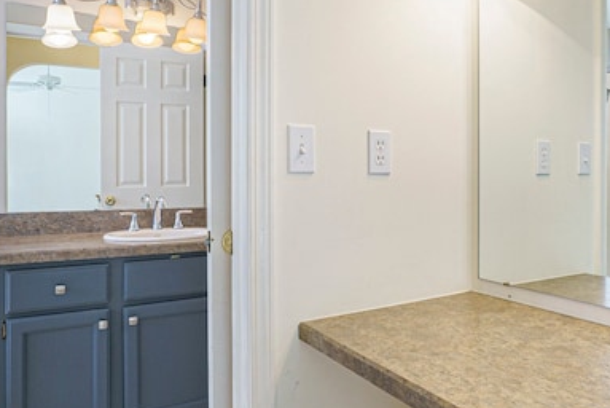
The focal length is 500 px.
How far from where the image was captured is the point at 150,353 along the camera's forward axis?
2.29m

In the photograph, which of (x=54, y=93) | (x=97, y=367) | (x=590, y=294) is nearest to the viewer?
(x=590, y=294)

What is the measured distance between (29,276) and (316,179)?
143 centimetres

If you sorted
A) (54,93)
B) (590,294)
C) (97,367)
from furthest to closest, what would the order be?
1. (54,93)
2. (97,367)
3. (590,294)

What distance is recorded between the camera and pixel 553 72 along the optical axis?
4.17 ft

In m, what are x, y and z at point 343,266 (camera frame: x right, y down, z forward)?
(0.10, 0.16, 1.25)

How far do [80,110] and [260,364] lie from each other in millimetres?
1974

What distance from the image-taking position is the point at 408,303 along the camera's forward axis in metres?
1.33

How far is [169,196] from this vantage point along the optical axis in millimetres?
2837

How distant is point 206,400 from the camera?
240cm

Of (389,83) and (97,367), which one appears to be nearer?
(389,83)

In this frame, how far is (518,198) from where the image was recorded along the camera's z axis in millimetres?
1359

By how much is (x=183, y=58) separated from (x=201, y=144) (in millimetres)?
483

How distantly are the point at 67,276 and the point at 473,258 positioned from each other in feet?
5.29

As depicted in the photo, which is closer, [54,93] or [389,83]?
[389,83]

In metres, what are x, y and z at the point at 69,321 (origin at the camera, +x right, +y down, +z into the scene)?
(-0.92, 0.46, 2.16)

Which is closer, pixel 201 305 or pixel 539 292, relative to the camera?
pixel 539 292

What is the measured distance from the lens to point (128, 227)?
2735 millimetres

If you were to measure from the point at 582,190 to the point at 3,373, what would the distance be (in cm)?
216

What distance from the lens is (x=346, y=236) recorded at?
4.12 feet

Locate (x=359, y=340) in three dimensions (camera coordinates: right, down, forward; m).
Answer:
(0.12, 0.29, 1.06)

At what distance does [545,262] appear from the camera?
1.28m

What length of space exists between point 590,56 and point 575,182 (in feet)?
1.07
